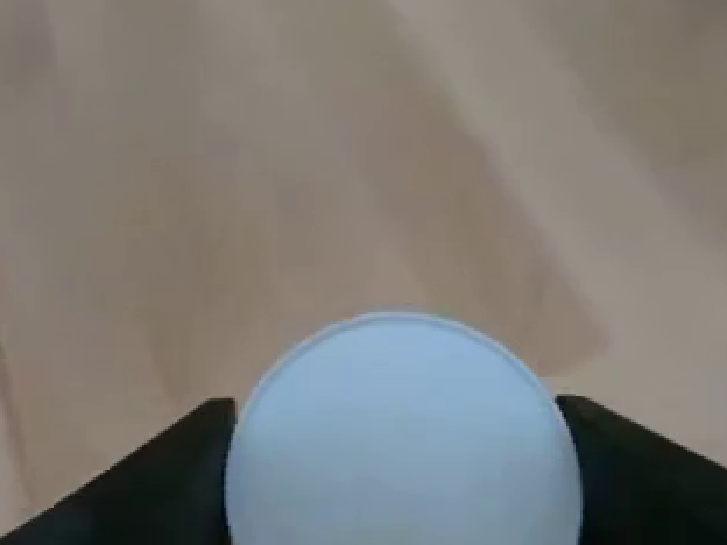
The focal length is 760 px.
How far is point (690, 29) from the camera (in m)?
0.307
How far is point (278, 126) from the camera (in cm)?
29.4
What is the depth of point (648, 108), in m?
0.288
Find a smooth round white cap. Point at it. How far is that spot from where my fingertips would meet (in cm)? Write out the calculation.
Where the fingertips would meet: pixel (390, 427), depth ≈ 10.9 cm
Smooth round white cap: pixel (404, 501), depth ≈ 9.2 cm
Forward = object depth - fingertip depth = 9.2 - 10.9 = -1.7 cm
Right of the fingertips ≈ 0.0 cm
Down from the fingertips ≈ 0.6 cm
Total distance = √(forward² + right² + down²) = √((-1.7)² + 0.0² + 0.6²) = 1.8 cm
